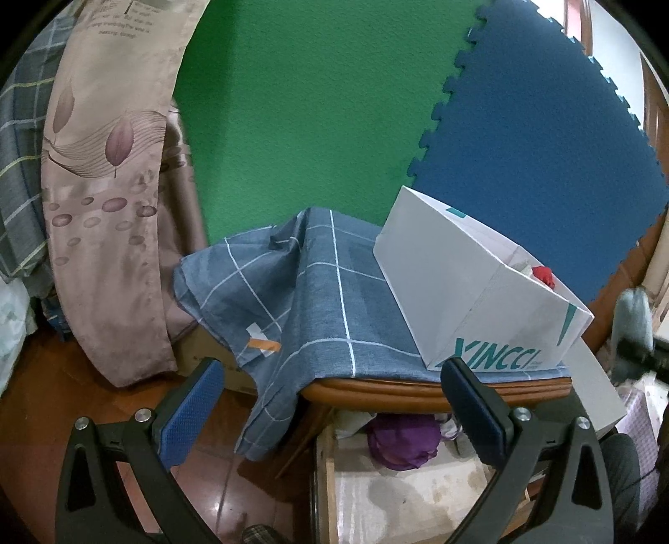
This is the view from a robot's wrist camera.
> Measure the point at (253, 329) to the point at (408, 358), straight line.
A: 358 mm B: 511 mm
A
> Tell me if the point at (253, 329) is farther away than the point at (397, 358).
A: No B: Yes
B
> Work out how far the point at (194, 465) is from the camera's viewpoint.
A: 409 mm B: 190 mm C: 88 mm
A
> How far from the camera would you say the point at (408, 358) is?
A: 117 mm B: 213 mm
B
